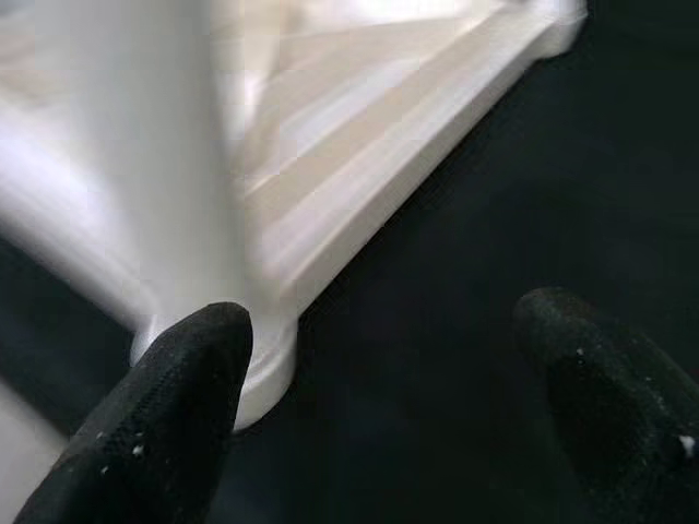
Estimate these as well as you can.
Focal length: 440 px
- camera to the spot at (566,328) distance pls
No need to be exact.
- 3 inches
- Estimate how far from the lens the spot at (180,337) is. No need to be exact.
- 3 inches
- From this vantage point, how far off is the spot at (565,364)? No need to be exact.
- 3 inches
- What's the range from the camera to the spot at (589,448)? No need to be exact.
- 3 inches
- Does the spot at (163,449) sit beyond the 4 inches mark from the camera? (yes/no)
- no
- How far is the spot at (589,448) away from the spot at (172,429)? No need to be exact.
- 3 inches
